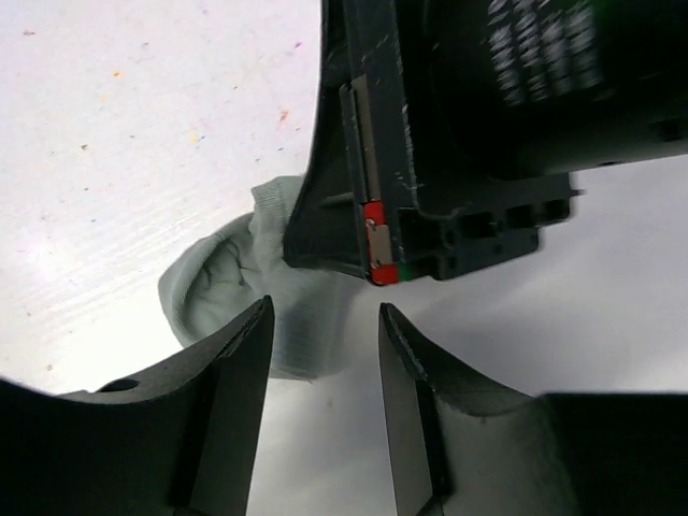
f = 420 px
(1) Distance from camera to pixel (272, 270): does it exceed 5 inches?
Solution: yes
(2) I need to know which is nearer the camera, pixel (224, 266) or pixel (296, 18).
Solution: pixel (224, 266)
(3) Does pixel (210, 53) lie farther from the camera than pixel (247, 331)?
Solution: yes
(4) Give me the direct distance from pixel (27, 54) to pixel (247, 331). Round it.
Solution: 9 inches
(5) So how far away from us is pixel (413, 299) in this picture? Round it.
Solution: 8 inches
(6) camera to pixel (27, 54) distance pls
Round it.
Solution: 9 inches
